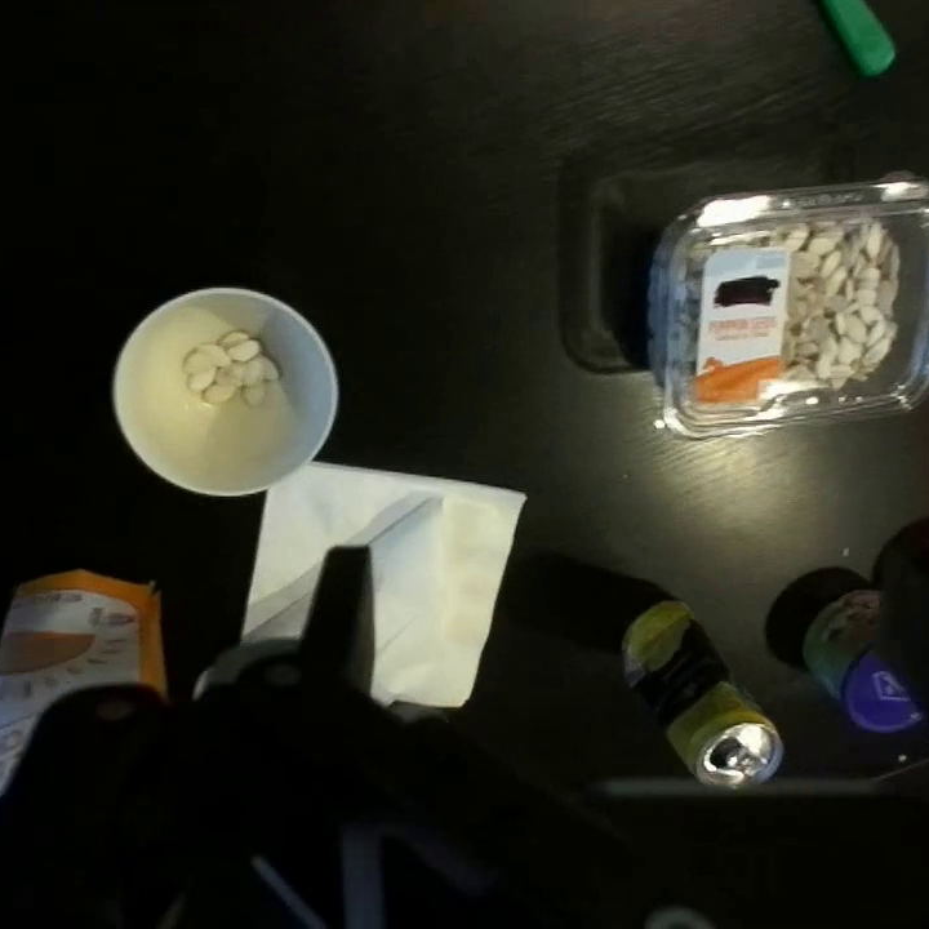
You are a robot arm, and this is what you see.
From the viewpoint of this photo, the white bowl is 21.6 inches away.
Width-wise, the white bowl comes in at 4.6 inches.
